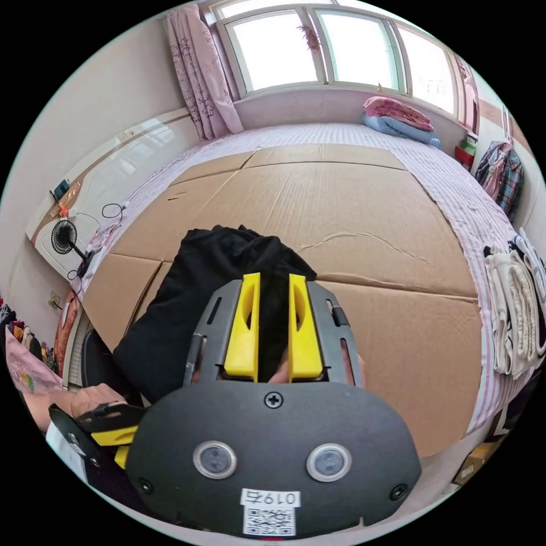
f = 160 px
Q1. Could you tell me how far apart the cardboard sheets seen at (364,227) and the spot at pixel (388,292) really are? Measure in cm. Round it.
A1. Looks like 18cm.

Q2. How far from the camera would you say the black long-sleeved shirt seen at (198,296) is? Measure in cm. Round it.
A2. Depth: 32cm.

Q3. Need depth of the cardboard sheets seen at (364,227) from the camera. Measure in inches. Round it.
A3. About 14in.

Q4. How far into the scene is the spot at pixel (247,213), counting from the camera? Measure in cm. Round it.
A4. Its depth is about 48cm.

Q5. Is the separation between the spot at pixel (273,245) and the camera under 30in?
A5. Yes

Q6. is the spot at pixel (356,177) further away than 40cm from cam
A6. Yes

